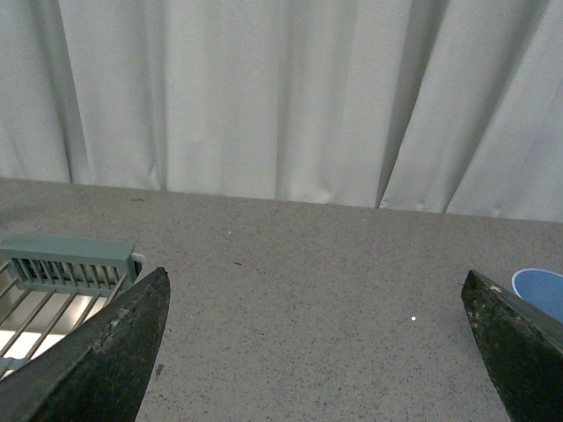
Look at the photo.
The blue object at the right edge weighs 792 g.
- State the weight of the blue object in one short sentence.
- The blue object weighs 792 g.
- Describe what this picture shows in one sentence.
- Two dark gripper fingers reach over a speckled grey surface with a green slotted rack on the left, part of a blue round object on the right, and a pale curtain behind.
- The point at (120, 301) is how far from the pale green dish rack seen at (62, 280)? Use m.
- About 0.492 m.
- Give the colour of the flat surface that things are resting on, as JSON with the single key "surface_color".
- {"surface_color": "grey"}
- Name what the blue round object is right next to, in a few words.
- the right gripper finger
